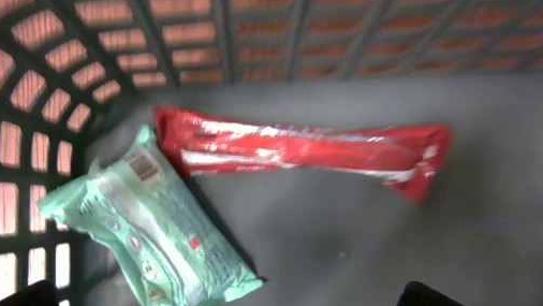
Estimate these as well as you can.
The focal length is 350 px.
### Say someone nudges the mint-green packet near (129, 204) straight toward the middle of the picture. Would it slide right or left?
Right.

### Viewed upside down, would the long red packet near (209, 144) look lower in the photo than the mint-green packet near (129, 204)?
Yes.

